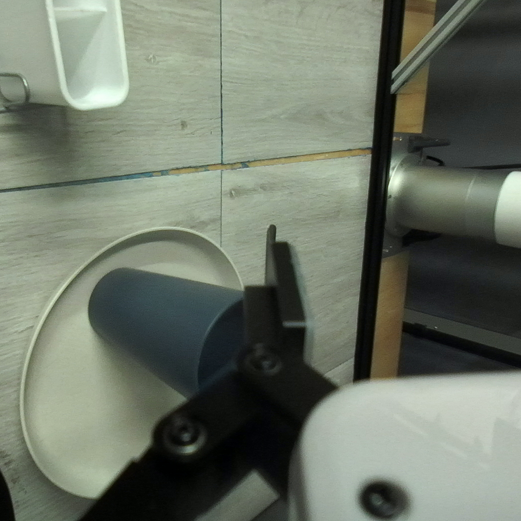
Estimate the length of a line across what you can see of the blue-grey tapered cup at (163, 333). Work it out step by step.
Real span ≈ 7.2 cm
Edge pixels: (155, 374), (175, 277)
Apparent span = √((175 - 155)² + (374 - 277)²) = 99 px
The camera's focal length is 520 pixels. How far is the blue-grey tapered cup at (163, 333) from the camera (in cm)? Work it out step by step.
Distance from the camera = focal length × real span / apparent span = 520 × 7.2 / 99 = 37.8 cm
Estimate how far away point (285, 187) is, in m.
0.600
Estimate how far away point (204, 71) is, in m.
0.478
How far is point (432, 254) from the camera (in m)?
1.078
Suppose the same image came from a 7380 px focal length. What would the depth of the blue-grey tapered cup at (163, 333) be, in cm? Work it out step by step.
Distance from the camera = focal length × real span / apparent span = 7380 × 7.2 / 99 = 536.7 cm
